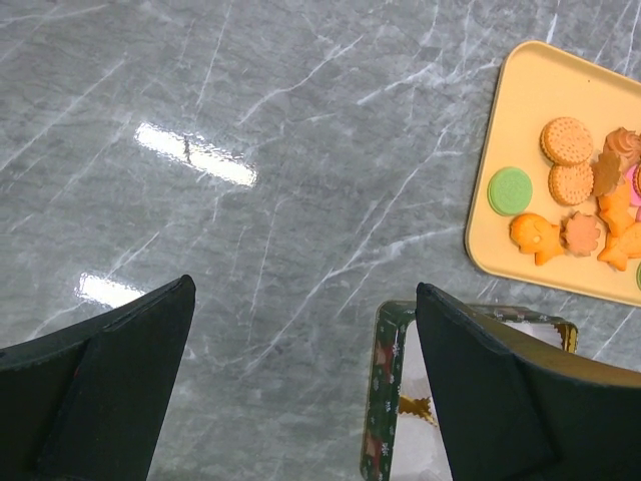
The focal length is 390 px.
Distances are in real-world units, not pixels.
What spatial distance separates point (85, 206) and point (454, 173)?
31.1 cm

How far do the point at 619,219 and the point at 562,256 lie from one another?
67 millimetres

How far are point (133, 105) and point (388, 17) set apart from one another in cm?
22.6

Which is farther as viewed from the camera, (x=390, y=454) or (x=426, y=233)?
(x=426, y=233)

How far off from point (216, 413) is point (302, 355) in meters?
0.09

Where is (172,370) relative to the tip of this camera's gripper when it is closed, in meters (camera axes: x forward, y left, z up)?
(-0.020, 0.043, -0.025)

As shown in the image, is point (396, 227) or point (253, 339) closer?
point (253, 339)

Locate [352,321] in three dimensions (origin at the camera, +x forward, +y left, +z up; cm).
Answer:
(34.8, -2.9, -6.9)

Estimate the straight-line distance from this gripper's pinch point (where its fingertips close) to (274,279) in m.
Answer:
0.18

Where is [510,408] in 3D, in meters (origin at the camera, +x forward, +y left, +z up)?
(0.077, -0.038, -0.033)

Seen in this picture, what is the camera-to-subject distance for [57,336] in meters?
0.09

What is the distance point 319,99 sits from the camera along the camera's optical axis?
1.079 feet

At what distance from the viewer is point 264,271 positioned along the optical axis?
0.33 meters

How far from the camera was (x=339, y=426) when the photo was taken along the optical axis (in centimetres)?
35.1

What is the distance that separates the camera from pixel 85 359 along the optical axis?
0.08 metres

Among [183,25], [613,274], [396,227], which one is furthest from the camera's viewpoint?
[613,274]

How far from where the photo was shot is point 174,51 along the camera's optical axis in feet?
0.98

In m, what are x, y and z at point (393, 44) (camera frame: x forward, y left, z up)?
(0.342, -0.065, 0.174)

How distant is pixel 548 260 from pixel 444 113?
6.94 inches

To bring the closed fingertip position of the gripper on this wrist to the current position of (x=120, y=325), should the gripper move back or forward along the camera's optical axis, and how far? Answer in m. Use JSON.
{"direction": "back", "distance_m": 0.053}

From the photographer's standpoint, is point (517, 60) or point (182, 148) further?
point (517, 60)

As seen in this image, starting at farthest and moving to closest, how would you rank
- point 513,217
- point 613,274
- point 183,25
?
point 613,274, point 513,217, point 183,25

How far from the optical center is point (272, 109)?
0.32 meters

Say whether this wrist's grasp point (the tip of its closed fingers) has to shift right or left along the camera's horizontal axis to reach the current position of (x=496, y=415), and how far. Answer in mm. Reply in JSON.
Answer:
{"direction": "right", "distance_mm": 44}

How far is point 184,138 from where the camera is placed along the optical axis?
30.5 cm

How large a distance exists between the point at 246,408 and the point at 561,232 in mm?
341

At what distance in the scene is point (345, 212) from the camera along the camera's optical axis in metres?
0.34
